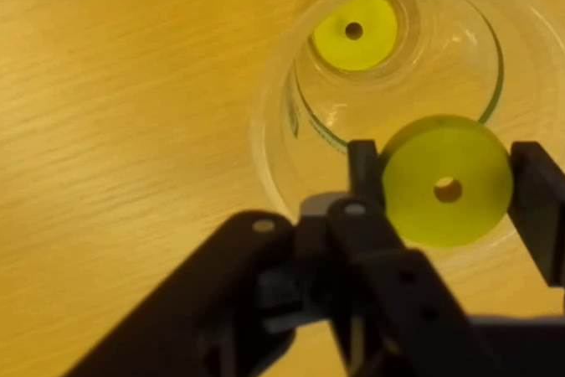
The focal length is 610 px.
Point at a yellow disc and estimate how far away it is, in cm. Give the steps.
Pixel: (458, 214)
Edges: (437, 114), (457, 246)
Span in pixels = sqrt((457 - 437)**2 + (246 - 114)**2) = 134 px
Physical span ~ 3.7 cm
Depth = focal length * physical span / span in pixels = 610 * 3.7 / 134 = 16.8 cm
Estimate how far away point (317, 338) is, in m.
0.341
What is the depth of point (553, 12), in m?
0.278
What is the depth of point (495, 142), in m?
0.163
